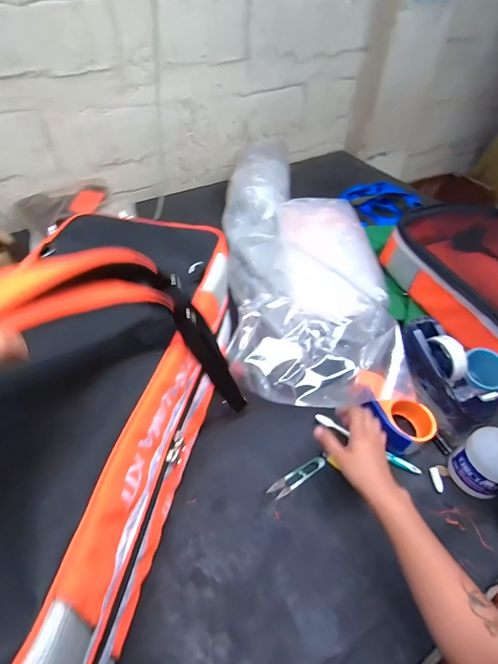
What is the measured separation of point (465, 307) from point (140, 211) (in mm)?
919

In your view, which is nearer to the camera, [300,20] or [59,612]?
[59,612]

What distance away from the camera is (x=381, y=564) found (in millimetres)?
500

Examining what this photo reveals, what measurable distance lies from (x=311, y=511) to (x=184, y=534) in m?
0.190

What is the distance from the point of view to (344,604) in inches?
17.56

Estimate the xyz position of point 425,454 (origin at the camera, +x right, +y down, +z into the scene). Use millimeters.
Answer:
(293, 203, 583)

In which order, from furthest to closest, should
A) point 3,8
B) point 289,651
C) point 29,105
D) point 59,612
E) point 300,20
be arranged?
point 300,20
point 29,105
point 3,8
point 289,651
point 59,612

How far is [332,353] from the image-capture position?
671 millimetres

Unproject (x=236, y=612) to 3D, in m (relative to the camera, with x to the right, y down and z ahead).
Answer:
(-0.015, 0.350, 0.438)

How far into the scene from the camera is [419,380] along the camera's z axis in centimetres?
62.5

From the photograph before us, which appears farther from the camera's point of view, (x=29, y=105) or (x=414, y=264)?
(x=29, y=105)

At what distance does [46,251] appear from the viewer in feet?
1.843

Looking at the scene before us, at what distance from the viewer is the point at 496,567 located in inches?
18.93

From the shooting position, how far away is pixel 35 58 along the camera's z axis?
0.816m

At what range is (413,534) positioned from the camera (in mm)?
417

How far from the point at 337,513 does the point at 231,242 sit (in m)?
0.639

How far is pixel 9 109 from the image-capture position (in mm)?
842

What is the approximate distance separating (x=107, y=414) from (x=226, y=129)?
1.075m

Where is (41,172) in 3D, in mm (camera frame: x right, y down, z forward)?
(-559, -430, 947)

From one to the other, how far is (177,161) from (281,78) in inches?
15.60

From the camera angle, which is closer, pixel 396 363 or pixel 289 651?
pixel 289 651

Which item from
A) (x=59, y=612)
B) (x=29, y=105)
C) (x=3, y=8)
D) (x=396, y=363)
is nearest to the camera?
(x=59, y=612)

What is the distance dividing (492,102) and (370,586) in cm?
230.1
